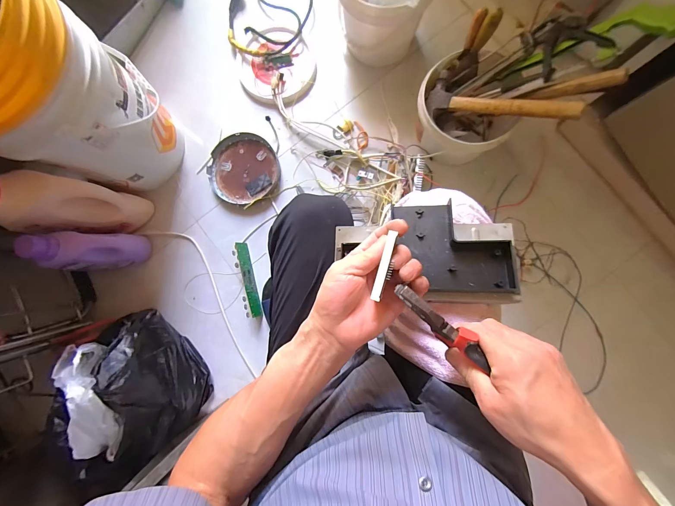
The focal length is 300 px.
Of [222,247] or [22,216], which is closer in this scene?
[22,216]

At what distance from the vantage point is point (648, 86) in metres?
0.593

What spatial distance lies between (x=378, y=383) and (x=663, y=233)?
2.655 feet

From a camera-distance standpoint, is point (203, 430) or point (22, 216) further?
point (22, 216)

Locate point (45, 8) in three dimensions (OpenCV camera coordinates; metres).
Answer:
(-0.447, -0.374, 0.453)

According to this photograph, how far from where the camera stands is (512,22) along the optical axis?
2.436ft

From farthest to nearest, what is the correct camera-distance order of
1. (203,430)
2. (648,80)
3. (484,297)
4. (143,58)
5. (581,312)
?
(143,58)
(581,312)
(648,80)
(484,297)
(203,430)

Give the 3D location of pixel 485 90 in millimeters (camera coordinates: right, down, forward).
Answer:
(337, -370, 674)

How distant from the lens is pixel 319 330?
1.009 ft

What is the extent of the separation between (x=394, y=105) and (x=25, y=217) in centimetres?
87.7

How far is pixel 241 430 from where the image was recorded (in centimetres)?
30.9

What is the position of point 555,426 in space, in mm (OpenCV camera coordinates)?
(168, 133, 227)

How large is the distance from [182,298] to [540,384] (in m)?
0.836

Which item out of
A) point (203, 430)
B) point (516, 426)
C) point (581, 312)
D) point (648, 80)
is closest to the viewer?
point (516, 426)

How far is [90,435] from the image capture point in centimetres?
56.2

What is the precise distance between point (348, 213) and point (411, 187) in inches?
13.78

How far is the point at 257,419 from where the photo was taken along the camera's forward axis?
12.25 inches

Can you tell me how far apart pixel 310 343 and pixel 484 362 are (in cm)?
16.7

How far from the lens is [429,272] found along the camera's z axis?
1.280 ft

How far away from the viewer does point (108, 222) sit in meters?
0.778

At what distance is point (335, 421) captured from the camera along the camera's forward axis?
367 mm

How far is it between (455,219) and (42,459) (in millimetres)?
928

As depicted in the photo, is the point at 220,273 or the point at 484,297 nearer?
the point at 484,297
